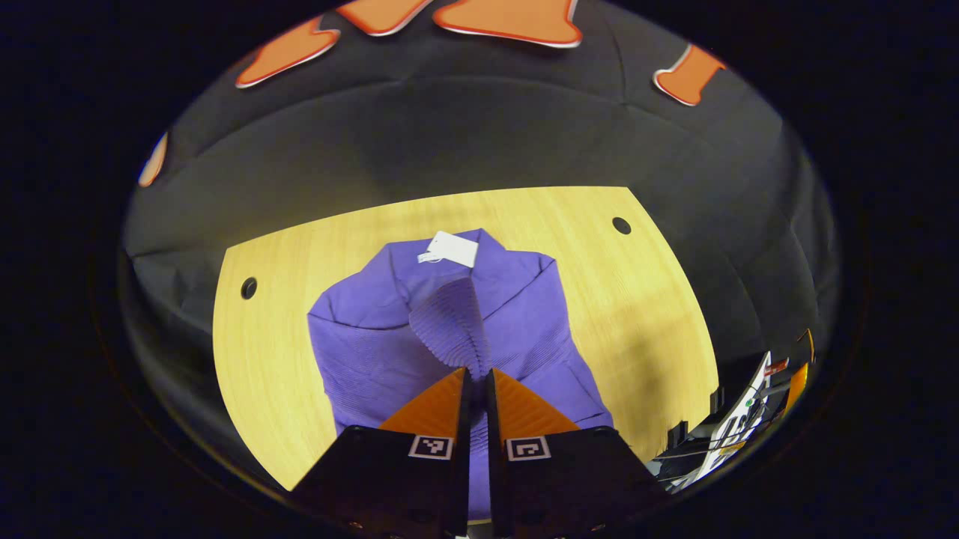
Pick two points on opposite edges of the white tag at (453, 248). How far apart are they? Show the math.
Real size ≈ 7.8 cm
Opposite edges: (431, 241), (475, 255)
Size in pixels = √((475 − 431)² + (255 − 241)²) = 46 px
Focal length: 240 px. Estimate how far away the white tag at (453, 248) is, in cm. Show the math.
Depth = focal length × real size / size in pixels = 240 × 7.8 / 46 = 40.7 cm
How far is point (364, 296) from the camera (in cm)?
33.5
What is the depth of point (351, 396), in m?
0.254
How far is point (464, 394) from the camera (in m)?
0.109
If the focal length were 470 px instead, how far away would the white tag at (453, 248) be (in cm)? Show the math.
Depth = focal length × real size / size in pixels = 470 × 7.8 / 46 = 79.7 cm
